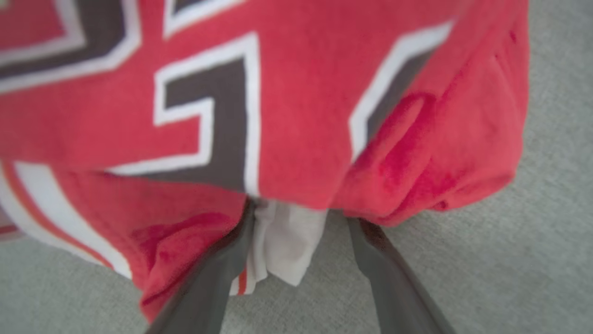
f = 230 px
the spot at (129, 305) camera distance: 11 cm.
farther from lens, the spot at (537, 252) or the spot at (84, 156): The spot at (537, 252).
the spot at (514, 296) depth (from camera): 9 cm.
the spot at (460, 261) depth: 9 cm.
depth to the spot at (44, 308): 11 cm.
